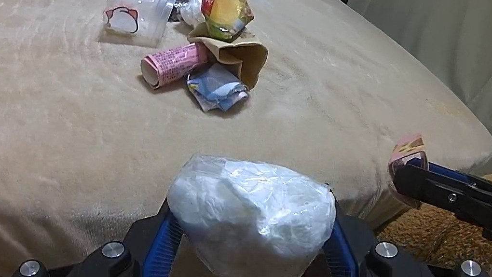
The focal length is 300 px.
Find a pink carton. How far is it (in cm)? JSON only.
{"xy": [173, 64], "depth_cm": 27.1}
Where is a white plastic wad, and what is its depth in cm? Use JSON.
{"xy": [255, 228], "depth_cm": 8.2}
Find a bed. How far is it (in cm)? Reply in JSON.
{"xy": [9, 98], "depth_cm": 18.4}
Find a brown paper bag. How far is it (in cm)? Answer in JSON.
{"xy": [241, 52], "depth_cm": 28.0}
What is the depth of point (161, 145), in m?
0.231
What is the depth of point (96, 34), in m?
0.294
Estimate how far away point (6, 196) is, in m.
0.144
